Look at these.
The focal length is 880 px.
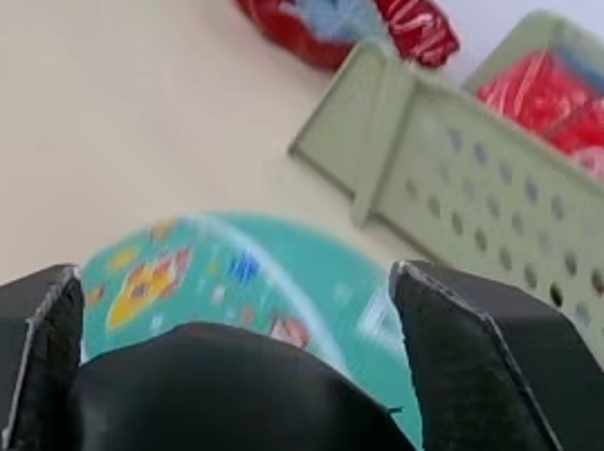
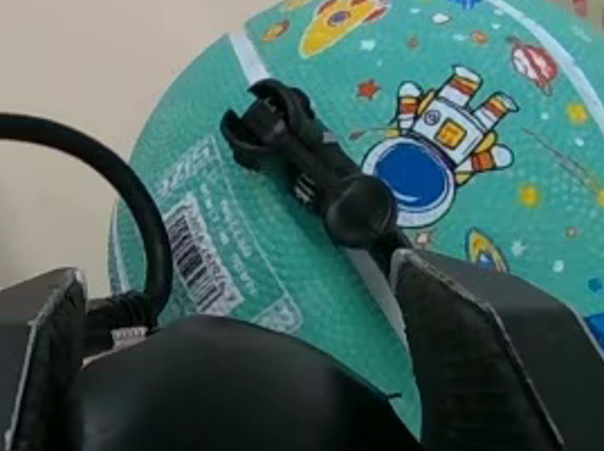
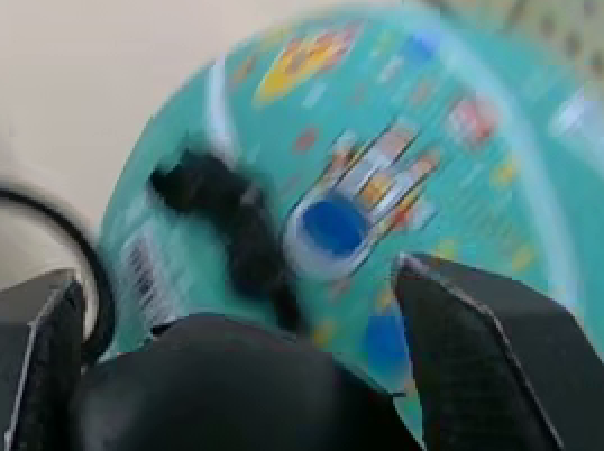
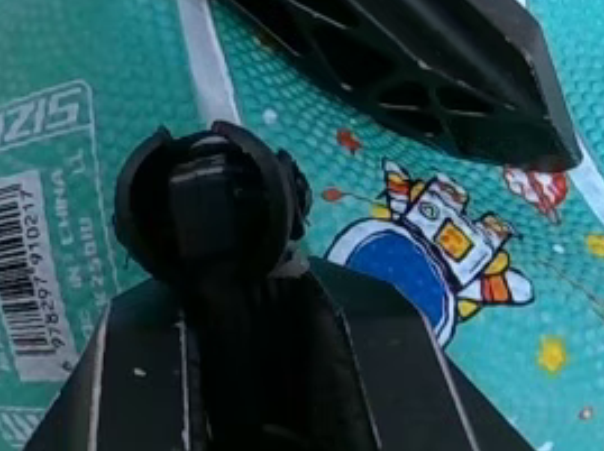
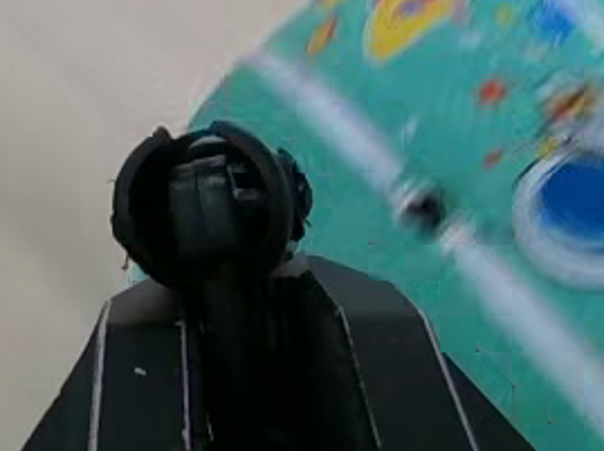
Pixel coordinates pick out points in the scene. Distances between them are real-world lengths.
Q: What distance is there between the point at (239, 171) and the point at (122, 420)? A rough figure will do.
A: Around 3 cm.
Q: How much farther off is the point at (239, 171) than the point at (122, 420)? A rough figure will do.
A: Around 2 cm.
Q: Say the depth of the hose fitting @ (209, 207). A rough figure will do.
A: Around 8 cm.
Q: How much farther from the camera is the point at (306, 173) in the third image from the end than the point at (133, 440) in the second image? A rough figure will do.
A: 15 cm.
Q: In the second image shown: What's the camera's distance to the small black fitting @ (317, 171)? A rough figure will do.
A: Around 17 cm.
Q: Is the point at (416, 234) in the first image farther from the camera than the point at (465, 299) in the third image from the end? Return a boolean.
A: True
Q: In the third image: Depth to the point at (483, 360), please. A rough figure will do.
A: Around 8 cm.
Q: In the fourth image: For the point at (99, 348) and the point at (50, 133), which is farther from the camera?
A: The point at (50, 133).
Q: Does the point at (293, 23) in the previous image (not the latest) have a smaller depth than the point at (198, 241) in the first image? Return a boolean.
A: True
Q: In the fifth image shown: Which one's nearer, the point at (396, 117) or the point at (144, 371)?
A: The point at (144, 371).
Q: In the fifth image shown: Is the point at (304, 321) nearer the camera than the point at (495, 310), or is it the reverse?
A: The point at (304, 321).
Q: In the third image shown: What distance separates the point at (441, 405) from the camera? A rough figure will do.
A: Around 9 cm.
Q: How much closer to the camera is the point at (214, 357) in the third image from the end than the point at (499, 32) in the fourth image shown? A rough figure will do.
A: 4 cm.
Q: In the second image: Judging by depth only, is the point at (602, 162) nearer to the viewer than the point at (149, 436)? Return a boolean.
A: False
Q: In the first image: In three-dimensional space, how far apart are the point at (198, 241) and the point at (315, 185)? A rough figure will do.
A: Around 35 cm.
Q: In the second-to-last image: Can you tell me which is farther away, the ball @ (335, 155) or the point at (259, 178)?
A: The ball @ (335, 155).
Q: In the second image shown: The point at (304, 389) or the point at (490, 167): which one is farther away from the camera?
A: The point at (490, 167).
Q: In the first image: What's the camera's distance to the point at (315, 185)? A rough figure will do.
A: Around 64 cm.
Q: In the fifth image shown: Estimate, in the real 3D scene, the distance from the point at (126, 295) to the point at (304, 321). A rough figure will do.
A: Around 2 cm.
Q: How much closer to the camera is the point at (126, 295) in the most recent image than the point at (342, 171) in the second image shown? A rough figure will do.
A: 8 cm.
